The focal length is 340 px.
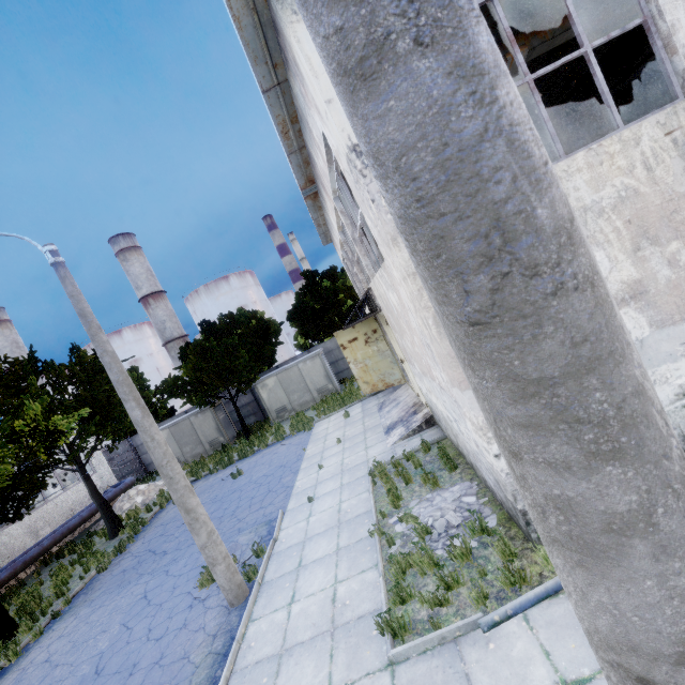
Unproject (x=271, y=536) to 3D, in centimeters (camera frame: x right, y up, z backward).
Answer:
(-207, -566, -998)

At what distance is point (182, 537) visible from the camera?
42.8ft

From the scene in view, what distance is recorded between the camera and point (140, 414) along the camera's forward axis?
24.7ft

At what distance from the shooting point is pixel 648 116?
5.04 m

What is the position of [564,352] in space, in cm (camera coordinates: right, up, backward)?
(47, -2, -73)

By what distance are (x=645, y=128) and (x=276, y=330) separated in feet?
95.8

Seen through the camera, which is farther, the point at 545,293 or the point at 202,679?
the point at 202,679

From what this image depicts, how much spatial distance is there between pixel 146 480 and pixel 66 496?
571cm

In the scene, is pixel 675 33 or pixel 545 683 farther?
pixel 675 33

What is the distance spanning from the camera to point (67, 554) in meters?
18.0

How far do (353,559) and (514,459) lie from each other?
25.7 ft

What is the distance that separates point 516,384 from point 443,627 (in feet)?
19.4

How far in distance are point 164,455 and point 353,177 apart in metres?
6.95

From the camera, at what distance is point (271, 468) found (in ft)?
52.5

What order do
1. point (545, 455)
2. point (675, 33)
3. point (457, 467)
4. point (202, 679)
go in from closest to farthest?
point (545, 455), point (675, 33), point (202, 679), point (457, 467)

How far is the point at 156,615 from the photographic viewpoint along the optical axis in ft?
29.1

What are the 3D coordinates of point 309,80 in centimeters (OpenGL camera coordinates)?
(-50, 402, -526)

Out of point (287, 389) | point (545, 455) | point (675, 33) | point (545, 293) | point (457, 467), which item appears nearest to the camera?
point (545, 293)

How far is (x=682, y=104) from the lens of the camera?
4863 millimetres

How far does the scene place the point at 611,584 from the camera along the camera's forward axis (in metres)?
0.81

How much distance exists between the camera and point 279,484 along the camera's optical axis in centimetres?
1357

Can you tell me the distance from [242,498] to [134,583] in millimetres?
4208

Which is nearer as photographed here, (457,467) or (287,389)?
(457,467)
